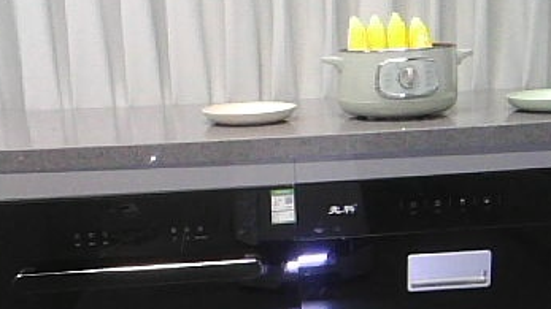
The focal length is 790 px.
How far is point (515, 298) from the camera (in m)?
1.558
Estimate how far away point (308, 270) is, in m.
1.505
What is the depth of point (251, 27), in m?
1.977
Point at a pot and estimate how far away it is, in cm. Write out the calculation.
Pixel: (381, 83)
Opposite edges: (396, 50), (402, 118)
Apparent size = √((402 - 396)² + (118 - 50)²) = 68 px
True size ≈ 12.8 cm
Distance = focal length · true size / apparent size = 790 · 12.8 / 68 = 148.7 cm
